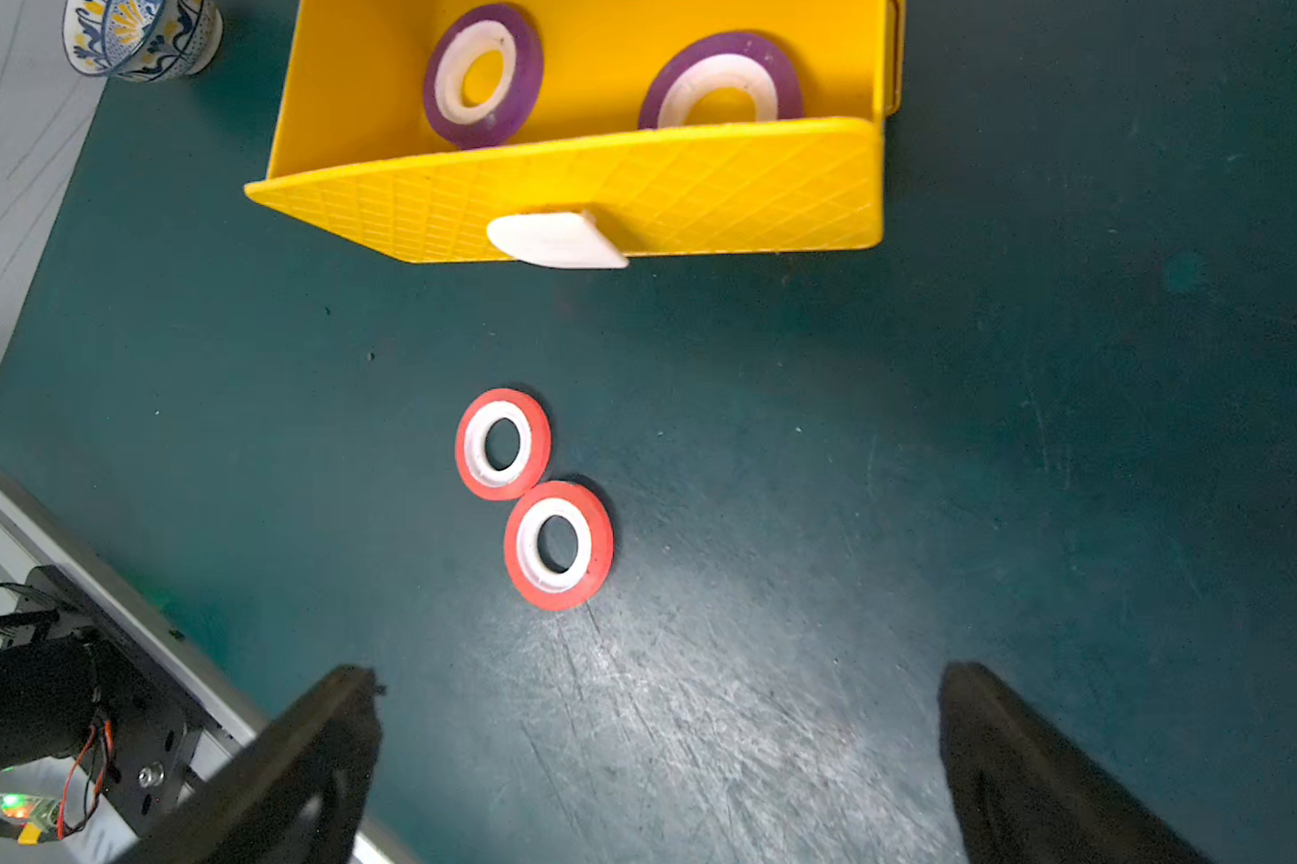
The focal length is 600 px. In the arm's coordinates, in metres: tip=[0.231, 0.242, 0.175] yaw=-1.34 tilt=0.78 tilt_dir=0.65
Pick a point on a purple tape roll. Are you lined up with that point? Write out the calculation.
Purple tape roll: at (492, 27)
Where the gripper would land if it went straight down: (789, 597)
Gap right in the image ~ -0.090 m
Gap up in the image ~ 0.200 m
Image right, in the arm's axes = (cos(yaw), sin(yaw)) = (cos(-1.34), sin(-1.34)) = (0.229, -0.973)
Image up, in the arm's axes = (-sin(yaw), cos(yaw)) = (0.973, 0.229)
Move = gap right * image right + gap up * image up = -0.090 * (0.229, -0.973) + 0.200 * (0.973, 0.229) = (0.174, 0.133) m
Goal = tip + move = (0.231, 0.242) + (0.174, 0.133) = (0.405, 0.375) m
Distance to move = sqrt(0.174**2 + 0.133**2) = 0.219 m
Lined up (within 0.02 m)? 0.219 >= 0.02, so no
